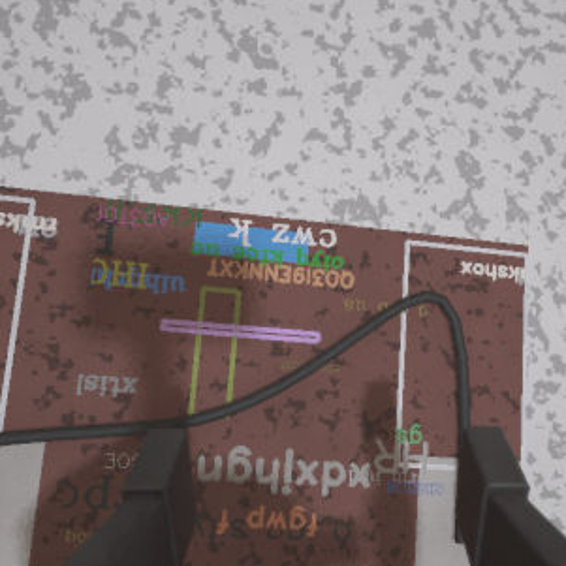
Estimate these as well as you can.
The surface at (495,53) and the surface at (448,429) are 15.8 centimeters apart.
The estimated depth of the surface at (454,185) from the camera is 23.0 centimeters.
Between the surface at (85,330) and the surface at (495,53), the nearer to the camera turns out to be the surface at (85,330).
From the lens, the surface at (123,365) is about 20.7 centimeters away.
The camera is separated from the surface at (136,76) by 22.7 centimeters.
